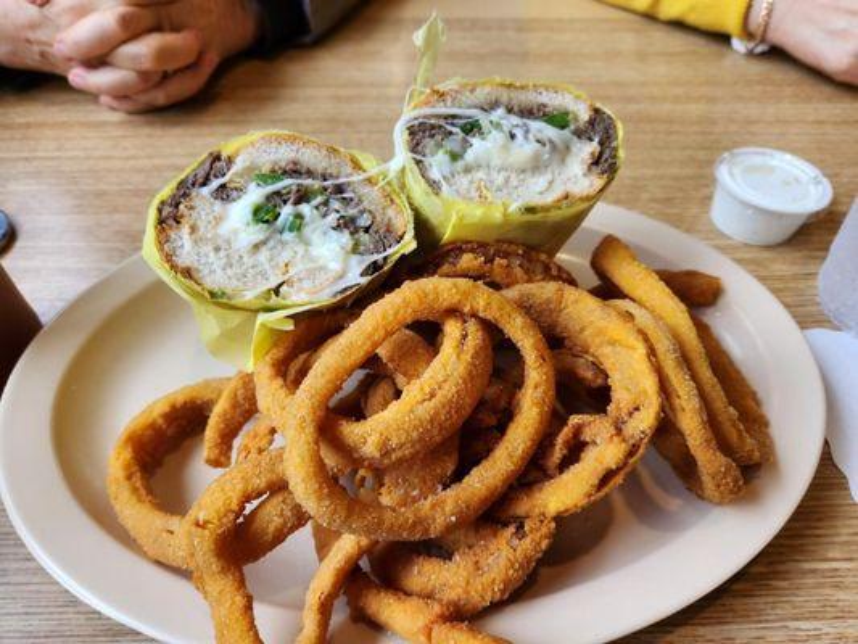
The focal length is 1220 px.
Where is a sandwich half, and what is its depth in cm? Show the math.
Position in the image: (276, 229)
Edge pixels: (144, 248), (408, 210)
Size in pixels = sqrt((408 - 144)^2 + (248 - 210)^2) = 267 px
Real size: about 9.9 cm
Distance from the camera = focal length * real size / size in pixels = 1220 * 9.9 / 267 = 45.2 cm
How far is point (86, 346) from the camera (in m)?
0.471
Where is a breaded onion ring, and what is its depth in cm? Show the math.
Position in the image: (363, 348)
Edge pixels: (311, 512), (527, 316)
Size in pixels = sqrt((527 - 311)^2 + (512 - 316)^2) = 292 px
Real size: about 9.5 cm
Distance from the camera = focal length * real size / size in pixels = 1220 * 9.5 / 292 = 39.7 cm
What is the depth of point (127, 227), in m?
0.553
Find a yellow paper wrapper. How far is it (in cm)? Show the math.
Position in the image: (258, 313)
Edge pixels: (193, 313), (403, 200)
Size in pixels = sqrt((403 - 193)^2 + (313 - 200)^2) = 238 px
Real size: about 8.7 cm
Distance from the camera = focal length * real size / size in pixels = 1220 * 8.7 / 238 = 44.6 cm
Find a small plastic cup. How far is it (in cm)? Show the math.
Position in the image: (767, 195)
Edge pixels: (712, 198), (831, 189)
Size in pixels = sqrt((831 - 712)^2 + (198 - 189)^2) = 119 px
Real size: about 5.3 cm
Distance from the camera = focal length * real size / size in pixels = 1220 * 5.3 / 119 = 54.3 cm
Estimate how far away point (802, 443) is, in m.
0.431
